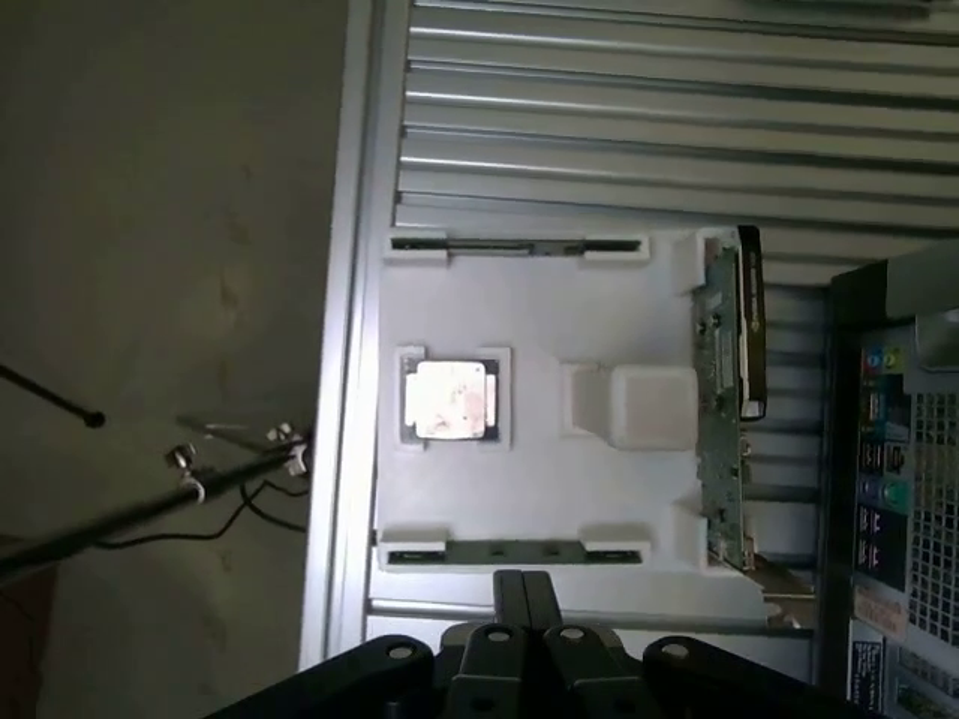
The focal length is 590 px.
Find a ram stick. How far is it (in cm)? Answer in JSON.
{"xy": [516, 553], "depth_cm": 31.8}
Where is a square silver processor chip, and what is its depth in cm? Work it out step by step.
Position in the image: (445, 402)
Edge pixels: (402, 399), (498, 399)
Span in the image = 498 - 402 = 96 px
Real span ≈ 5.3 cm
Depth = focal length * real span / span in the image = 590 * 5.3 / 96 = 32.6 cm
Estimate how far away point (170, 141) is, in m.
1.252
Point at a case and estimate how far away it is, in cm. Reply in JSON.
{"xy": [901, 493], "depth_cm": 29.1}
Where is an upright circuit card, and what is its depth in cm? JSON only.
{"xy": [730, 405], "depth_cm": 27.2}
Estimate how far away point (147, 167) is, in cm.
125.0
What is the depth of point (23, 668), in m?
1.157
